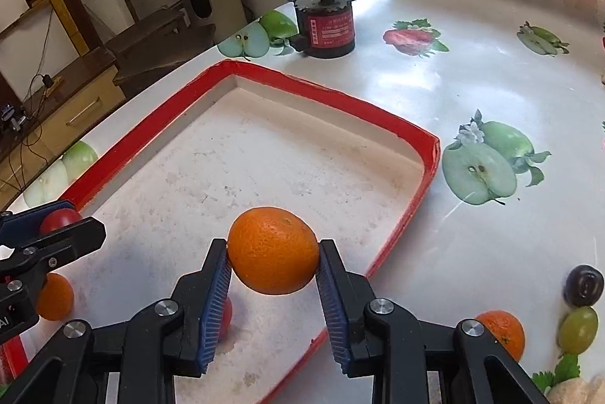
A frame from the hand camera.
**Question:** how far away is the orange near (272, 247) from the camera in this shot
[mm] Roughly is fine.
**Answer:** 107 mm

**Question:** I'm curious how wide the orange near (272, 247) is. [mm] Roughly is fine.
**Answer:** 34 mm

